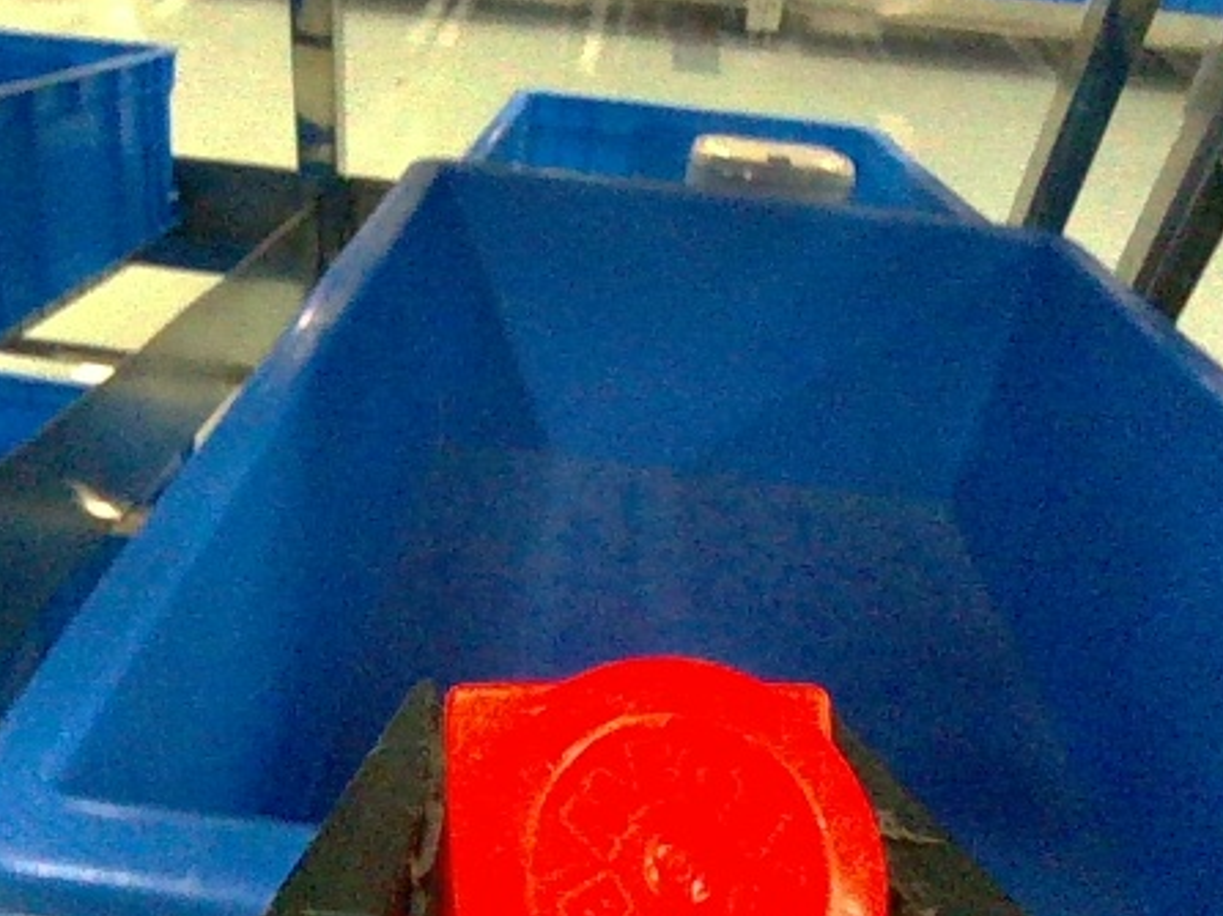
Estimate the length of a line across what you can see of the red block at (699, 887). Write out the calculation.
Real size ≈ 2.8 cm
Edges: (444, 878), (886, 894)
Size in the image = √((886 − 444)² + (894 − 878)²) = 442 px
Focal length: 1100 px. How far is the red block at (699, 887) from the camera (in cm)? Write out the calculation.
Depth = focal length × real size / size in the image = 1100 × 2.8 / 442 = 7.0 cm
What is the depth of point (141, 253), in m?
1.082
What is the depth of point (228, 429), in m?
0.316
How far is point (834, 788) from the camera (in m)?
0.073
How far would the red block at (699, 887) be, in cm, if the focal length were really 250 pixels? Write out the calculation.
Depth = focal length × real size / size in the image = 250 × 2.8 / 442 = 1.6 cm
